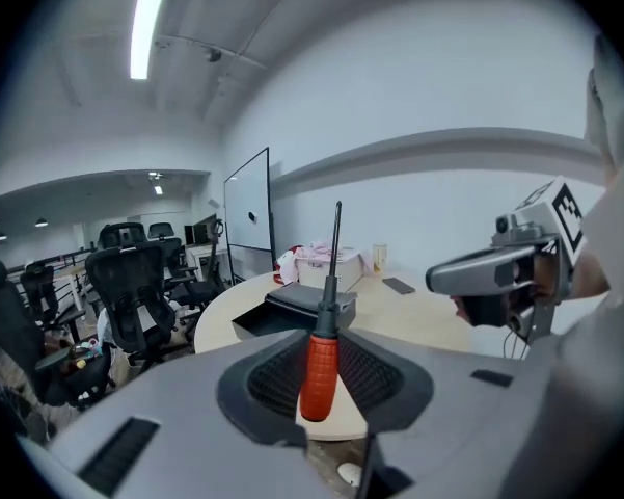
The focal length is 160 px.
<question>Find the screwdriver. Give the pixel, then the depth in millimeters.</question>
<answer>(321,357), 96 mm</answer>
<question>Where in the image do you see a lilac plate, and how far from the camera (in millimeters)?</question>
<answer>not in frame</answer>
